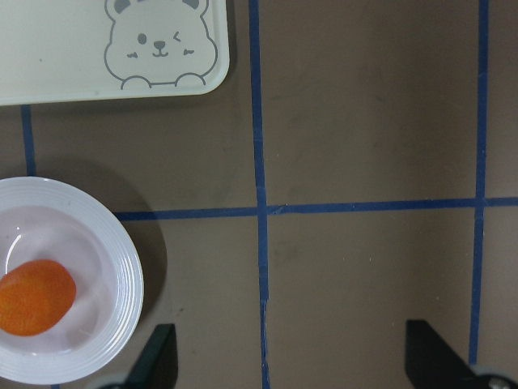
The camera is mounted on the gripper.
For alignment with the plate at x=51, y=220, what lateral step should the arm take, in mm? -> It comes to 232 millimeters left.
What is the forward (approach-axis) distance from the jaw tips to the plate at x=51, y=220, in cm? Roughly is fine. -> The plate at x=51, y=220: 24 centimeters.
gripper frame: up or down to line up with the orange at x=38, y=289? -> Move down.
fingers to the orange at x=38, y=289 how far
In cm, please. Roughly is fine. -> 30 centimeters away.
